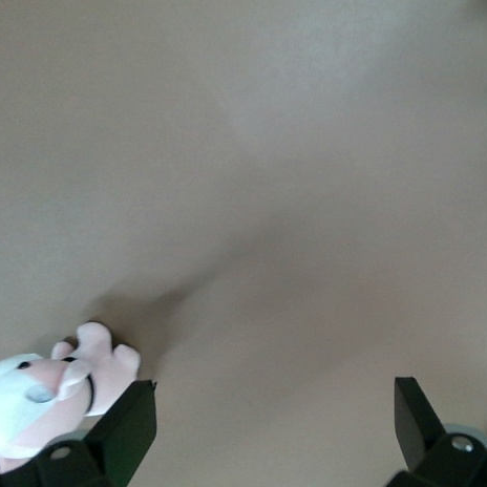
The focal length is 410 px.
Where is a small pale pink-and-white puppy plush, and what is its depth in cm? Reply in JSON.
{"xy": [32, 398], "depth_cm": 41.3}
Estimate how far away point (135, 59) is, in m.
0.47
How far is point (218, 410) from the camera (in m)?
0.60
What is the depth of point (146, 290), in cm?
54.6
